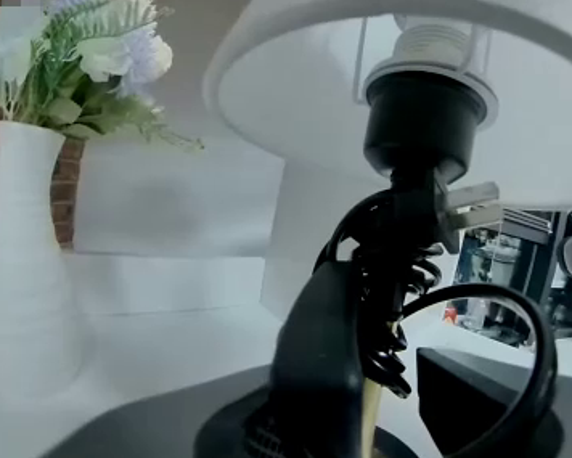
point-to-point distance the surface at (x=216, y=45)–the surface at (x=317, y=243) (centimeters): 67.9
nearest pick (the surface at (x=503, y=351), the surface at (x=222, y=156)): surface at (x=503, y=351)
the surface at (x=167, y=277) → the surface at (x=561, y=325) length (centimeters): 226.6
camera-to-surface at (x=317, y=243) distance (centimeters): 33.1
